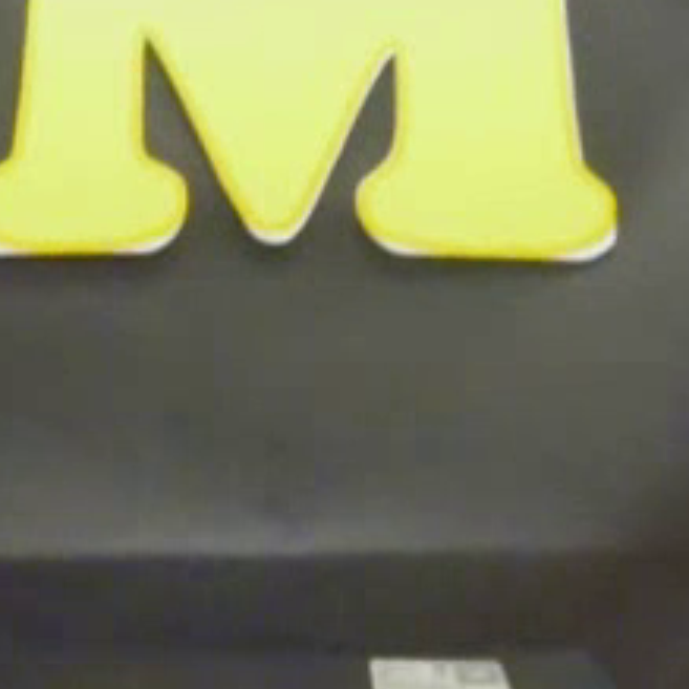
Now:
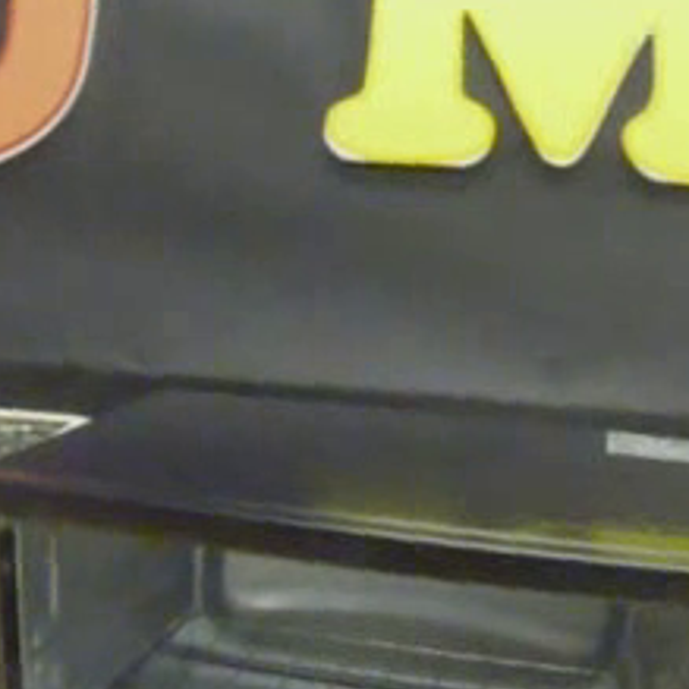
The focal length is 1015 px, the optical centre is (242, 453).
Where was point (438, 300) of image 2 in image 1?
[119, 431]
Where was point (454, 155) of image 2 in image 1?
[134, 237]
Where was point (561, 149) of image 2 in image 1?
[275, 219]
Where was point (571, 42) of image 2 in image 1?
[287, 74]
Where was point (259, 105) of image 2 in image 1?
out of view
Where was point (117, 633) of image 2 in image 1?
out of view
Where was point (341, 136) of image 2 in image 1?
out of view
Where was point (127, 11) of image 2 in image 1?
out of view
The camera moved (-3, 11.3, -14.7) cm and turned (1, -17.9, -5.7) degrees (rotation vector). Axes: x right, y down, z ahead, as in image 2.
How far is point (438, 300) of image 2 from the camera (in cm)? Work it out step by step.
Match in image 1: (119, 431)
Lens distortion: too large to triangulate
Estimated depth ≈ 64.7 cm
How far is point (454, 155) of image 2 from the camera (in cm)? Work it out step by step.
Match in image 1: (134, 237)
Lens distortion: too large to triangulate
Estimated depth ≈ 63.1 cm
